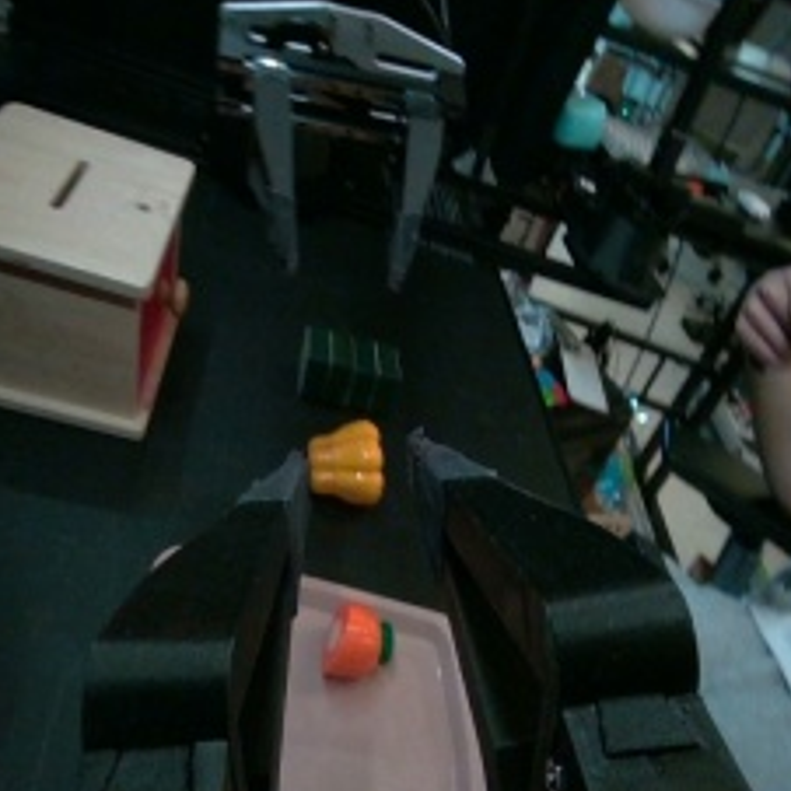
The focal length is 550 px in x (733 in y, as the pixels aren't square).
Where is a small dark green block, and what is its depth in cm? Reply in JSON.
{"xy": [341, 362], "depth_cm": 46.6}
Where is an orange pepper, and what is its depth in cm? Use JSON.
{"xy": [358, 642], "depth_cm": 32.7}
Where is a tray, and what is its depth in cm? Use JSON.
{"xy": [358, 722], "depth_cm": 33.1}
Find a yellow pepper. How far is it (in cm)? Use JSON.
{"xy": [344, 463], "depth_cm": 40.9}
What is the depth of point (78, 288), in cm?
35.2
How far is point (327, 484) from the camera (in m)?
0.411
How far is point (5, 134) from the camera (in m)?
0.391
